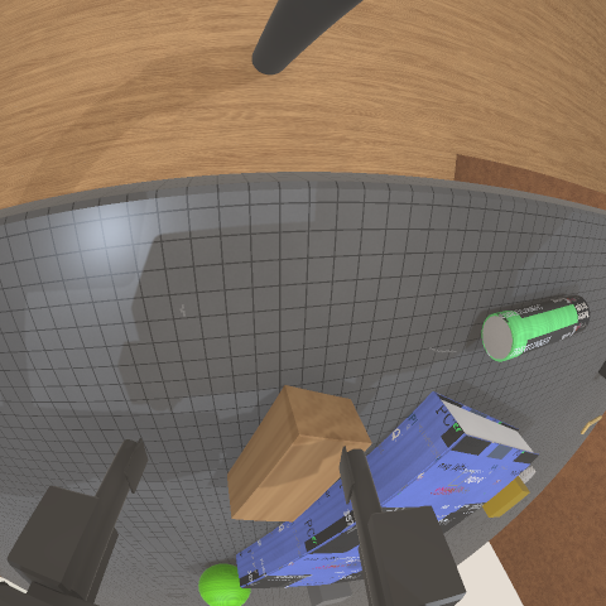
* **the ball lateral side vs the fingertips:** left
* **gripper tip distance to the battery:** 12.7cm
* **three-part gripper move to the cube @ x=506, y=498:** 20.3cm right, 13.8cm down, 5.2cm forward
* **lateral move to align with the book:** 7.0cm right
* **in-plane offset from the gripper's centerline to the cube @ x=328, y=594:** 6.7cm right, 29.5cm down
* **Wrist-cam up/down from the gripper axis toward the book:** down
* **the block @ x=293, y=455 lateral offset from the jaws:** 1.7cm right
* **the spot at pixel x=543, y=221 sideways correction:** 12.8cm right
